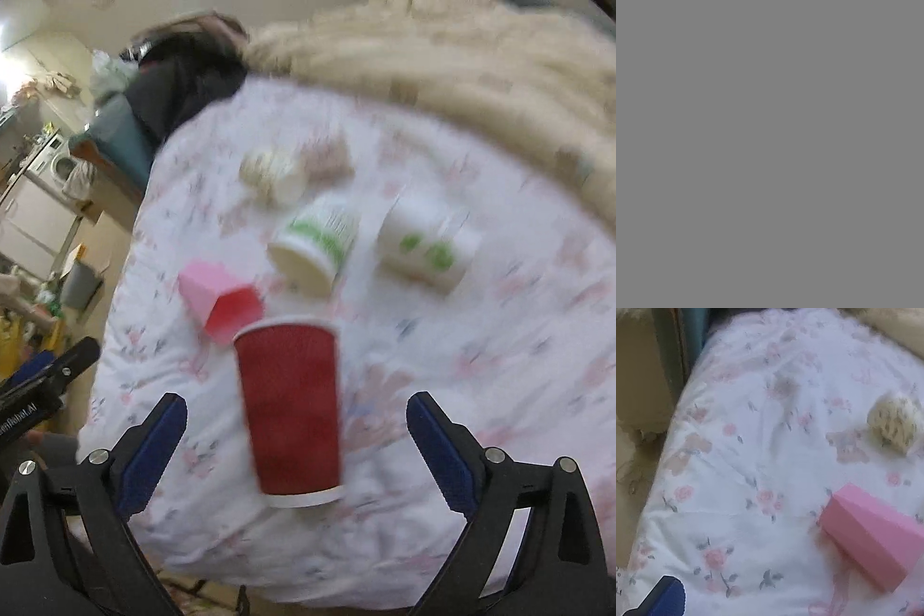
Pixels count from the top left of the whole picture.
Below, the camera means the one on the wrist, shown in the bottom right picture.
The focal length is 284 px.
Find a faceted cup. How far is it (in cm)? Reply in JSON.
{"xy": [874, 535], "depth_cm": 22.7}
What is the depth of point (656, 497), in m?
0.270
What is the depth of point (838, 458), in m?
0.341
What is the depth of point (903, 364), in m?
0.510
